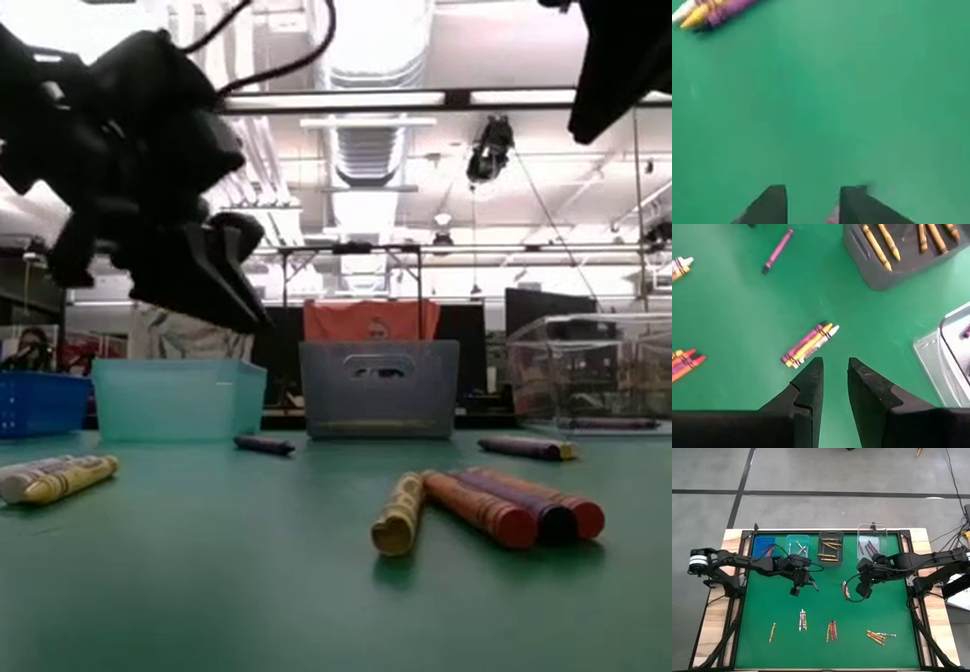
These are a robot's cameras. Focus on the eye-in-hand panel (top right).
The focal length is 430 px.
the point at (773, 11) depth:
9.7 inches
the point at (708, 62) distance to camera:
9.2 inches
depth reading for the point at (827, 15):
9.4 inches
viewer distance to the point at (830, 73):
8.7 inches
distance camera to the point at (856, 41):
9.0 inches
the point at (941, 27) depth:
8.9 inches
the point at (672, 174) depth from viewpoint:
8.0 inches
